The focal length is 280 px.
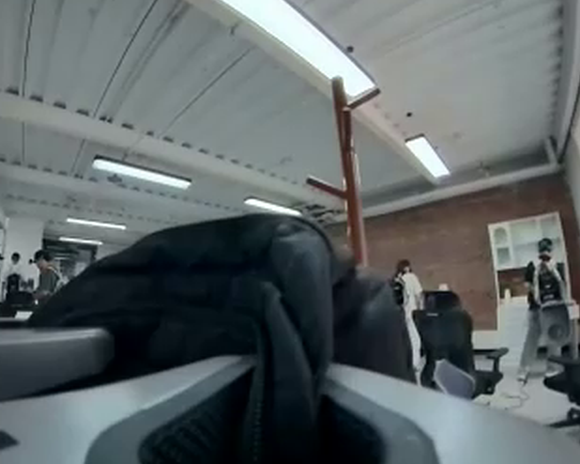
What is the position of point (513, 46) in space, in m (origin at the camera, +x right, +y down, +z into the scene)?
(1.871, -1.499, 1.733)

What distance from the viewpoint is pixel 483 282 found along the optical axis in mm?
3771

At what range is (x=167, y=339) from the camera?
129mm

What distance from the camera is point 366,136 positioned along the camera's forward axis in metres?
3.110

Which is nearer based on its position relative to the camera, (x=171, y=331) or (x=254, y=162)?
(x=171, y=331)

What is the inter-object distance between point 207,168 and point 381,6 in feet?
8.953

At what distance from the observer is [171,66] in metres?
1.982

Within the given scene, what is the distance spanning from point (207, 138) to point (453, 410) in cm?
341.7

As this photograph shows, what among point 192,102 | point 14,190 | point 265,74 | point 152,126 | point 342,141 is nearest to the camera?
point 342,141

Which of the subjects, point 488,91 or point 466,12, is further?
point 488,91

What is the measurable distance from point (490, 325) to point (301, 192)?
359.4 cm

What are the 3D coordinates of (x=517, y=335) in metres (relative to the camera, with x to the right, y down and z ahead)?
(3.204, 1.483, 3.327)

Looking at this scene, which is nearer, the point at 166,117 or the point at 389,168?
the point at 166,117

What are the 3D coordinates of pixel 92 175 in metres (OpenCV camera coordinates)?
(-3.111, -0.866, 3.847)

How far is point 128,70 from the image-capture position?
1.942 metres

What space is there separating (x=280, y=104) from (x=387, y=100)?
1.057 m

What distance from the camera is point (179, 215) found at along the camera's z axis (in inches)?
197.01

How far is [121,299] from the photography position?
0.460 feet

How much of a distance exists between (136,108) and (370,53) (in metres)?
2.242

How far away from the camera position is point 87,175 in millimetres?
3836

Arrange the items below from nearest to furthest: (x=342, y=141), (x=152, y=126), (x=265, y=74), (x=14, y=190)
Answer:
(x=342, y=141) → (x=265, y=74) → (x=152, y=126) → (x=14, y=190)

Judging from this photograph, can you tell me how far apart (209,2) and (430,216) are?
4.307 metres

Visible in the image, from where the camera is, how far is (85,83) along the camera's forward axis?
6.498 ft
